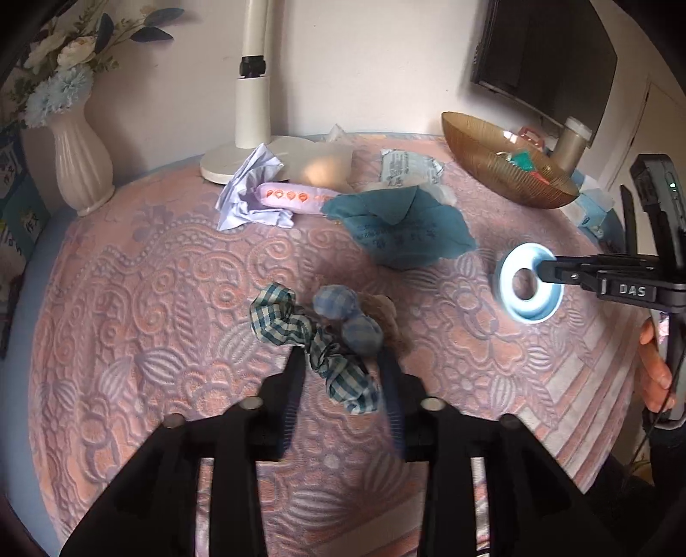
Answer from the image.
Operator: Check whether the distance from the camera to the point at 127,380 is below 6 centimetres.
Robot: no
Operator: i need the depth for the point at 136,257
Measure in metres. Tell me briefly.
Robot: Along the camera's viewing axis, the point at 136,257 is 0.183 metres out.
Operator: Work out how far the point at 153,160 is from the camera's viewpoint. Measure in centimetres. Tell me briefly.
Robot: The estimated depth of the point at 153,160 from the camera is 30.3 centimetres.
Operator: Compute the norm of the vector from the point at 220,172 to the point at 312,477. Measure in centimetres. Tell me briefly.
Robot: The real-world distance between the point at 220,172 and the point at 312,477 is approximately 28.6 centimetres.
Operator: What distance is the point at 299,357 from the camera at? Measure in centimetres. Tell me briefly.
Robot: The point at 299,357 is at a depth of 10.9 centimetres.
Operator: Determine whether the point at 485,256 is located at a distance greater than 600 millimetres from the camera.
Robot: no
